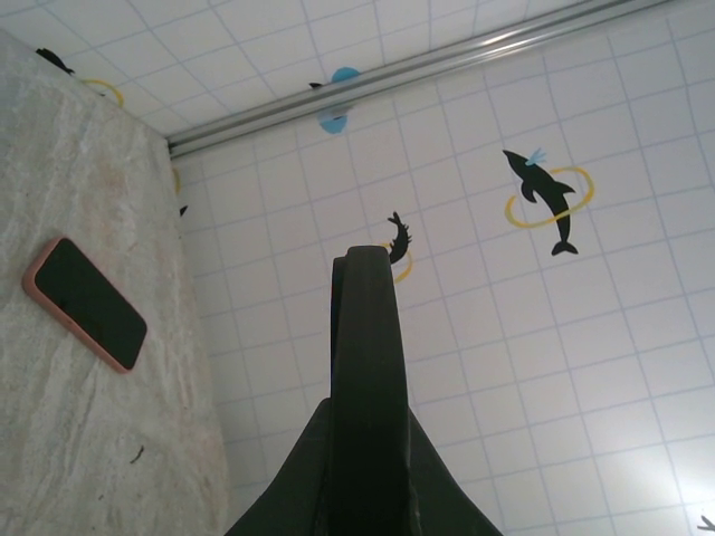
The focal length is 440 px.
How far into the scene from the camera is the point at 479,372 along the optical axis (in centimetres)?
66.3

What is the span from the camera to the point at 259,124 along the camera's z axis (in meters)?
0.724

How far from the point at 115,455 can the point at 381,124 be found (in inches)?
22.95

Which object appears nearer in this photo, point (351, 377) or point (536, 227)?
point (351, 377)

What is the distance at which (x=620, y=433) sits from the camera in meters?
0.627

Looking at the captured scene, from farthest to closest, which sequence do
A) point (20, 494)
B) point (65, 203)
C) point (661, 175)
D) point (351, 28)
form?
point (661, 175) > point (351, 28) > point (65, 203) > point (20, 494)

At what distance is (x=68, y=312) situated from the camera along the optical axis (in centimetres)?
40.7

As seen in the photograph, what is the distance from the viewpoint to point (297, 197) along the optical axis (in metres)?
0.730

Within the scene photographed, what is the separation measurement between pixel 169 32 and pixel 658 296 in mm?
748

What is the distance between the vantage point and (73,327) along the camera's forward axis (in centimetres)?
41.2

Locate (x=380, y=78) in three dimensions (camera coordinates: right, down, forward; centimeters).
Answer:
(3.9, -30.6, 69.7)

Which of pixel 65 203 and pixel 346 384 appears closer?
pixel 346 384

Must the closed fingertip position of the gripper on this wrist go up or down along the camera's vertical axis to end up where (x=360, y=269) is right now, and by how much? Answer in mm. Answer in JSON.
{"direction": "up", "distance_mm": 33}

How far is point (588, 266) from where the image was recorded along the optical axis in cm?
65.2

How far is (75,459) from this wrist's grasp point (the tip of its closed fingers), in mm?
409

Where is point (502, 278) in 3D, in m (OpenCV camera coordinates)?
(0.223, 0.013, 0.670)

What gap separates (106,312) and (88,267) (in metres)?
0.049

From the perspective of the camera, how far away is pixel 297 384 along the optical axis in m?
0.704

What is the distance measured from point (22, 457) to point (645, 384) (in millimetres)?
739

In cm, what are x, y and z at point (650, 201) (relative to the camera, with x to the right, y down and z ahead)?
(43.8, -10.2, 64.5)

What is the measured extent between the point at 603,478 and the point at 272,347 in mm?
533

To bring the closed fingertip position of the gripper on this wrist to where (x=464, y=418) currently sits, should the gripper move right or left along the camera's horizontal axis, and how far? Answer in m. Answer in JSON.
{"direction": "right", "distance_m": 0.162}

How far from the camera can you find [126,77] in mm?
574

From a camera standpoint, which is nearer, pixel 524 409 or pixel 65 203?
pixel 65 203

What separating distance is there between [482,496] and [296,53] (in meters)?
0.699

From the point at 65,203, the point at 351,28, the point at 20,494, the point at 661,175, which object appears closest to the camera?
the point at 20,494

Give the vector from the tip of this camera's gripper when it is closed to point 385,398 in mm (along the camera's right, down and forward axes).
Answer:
(4, -12, -24)
